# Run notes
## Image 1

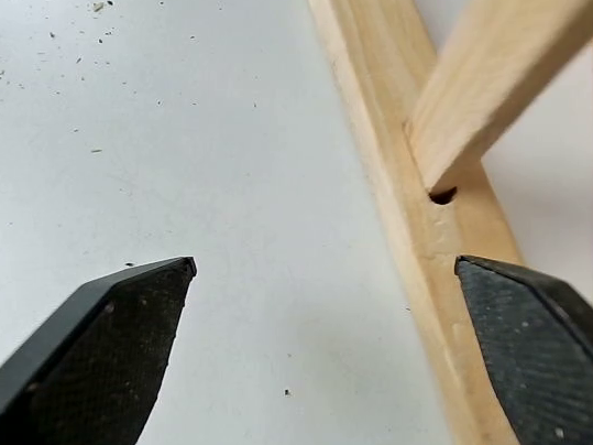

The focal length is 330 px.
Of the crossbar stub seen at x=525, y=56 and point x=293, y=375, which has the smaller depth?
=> the crossbar stub seen at x=525, y=56
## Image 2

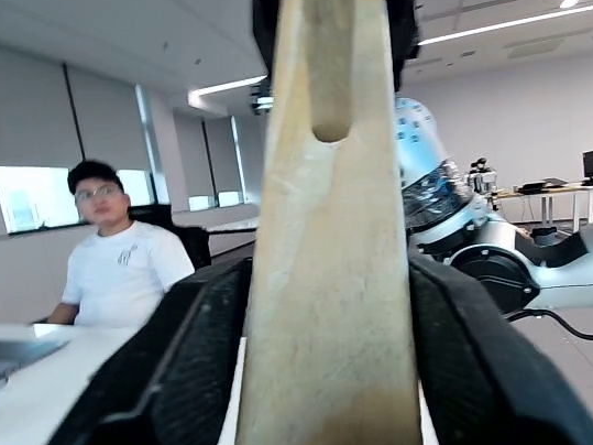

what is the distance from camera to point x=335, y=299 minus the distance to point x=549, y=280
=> -0.157 meters
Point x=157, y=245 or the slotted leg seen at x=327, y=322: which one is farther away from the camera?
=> point x=157, y=245
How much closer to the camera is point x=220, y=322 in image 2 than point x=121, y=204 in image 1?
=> 0.055 meters
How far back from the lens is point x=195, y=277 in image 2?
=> 0.080 meters
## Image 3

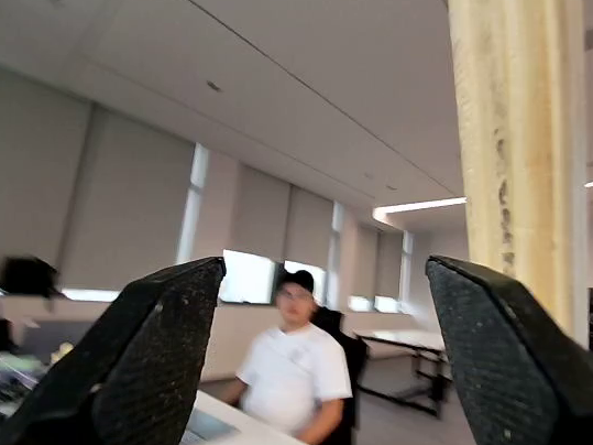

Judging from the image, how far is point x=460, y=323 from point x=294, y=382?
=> 1.332 meters
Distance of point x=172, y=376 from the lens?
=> 0.071 meters
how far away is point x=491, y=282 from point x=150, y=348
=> 0.069 meters
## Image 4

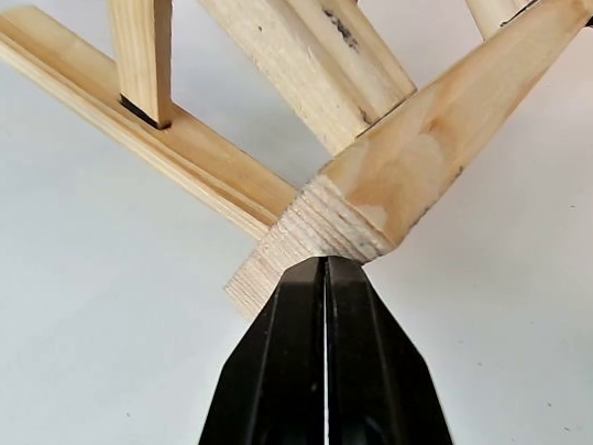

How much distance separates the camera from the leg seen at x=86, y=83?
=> 0.169 meters
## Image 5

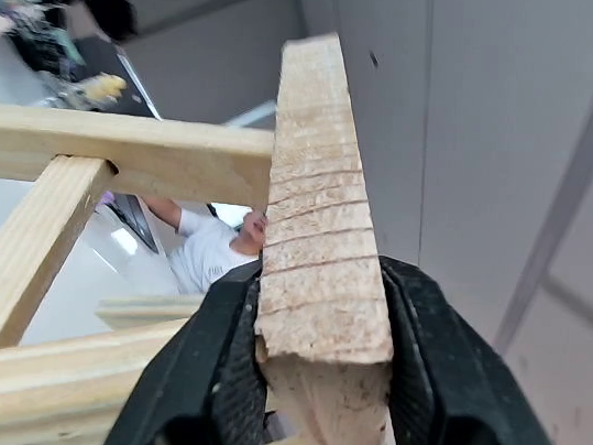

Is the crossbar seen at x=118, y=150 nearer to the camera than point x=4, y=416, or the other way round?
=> point x=4, y=416
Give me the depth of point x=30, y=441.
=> 0.090 meters
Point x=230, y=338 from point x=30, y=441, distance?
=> 0.077 meters
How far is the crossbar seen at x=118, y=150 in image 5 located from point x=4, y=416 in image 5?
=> 0.104 meters
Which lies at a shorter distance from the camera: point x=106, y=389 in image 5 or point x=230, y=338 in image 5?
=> point x=230, y=338 in image 5
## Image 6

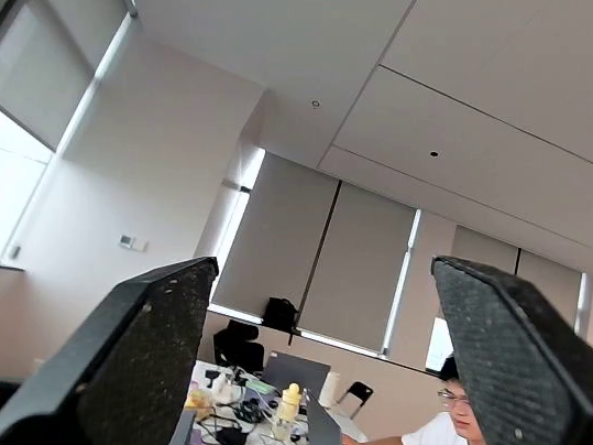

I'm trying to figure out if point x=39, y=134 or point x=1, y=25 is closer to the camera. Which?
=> point x=1, y=25
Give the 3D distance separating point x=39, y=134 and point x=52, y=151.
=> 0.198 meters
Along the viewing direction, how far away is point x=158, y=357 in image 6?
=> 0.072 meters
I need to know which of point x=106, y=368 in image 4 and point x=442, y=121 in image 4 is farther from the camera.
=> point x=106, y=368 in image 4
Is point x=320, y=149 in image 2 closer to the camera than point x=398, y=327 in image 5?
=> no
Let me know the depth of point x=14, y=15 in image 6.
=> 1.683 meters
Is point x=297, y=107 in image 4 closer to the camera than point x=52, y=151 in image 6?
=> yes
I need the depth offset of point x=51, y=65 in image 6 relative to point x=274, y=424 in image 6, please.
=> 0.854 meters
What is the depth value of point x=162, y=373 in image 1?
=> 0.083 meters
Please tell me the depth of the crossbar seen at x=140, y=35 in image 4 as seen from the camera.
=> 0.145 meters
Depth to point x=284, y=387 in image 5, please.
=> 0.069 meters
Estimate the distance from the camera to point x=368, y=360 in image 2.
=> 0.071 meters
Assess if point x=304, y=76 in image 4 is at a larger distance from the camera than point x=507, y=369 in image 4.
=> no
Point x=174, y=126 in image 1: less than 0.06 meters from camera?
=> no
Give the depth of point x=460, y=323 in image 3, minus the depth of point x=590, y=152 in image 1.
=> -0.072 meters
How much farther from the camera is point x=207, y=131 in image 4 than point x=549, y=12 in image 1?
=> 0.113 meters
